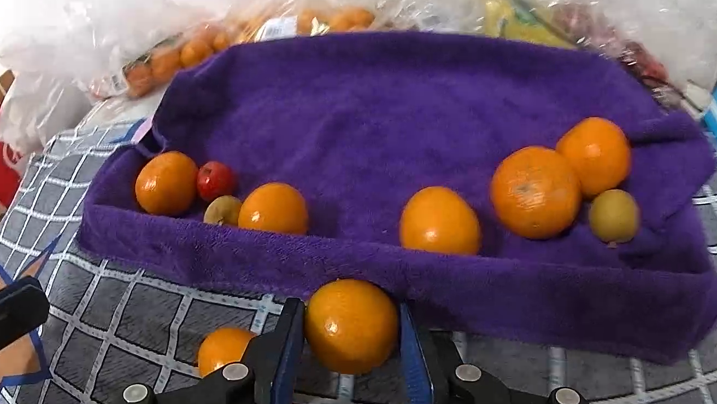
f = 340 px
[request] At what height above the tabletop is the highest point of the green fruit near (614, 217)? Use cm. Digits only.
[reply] 3.1
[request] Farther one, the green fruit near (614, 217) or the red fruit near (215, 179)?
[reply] red fruit
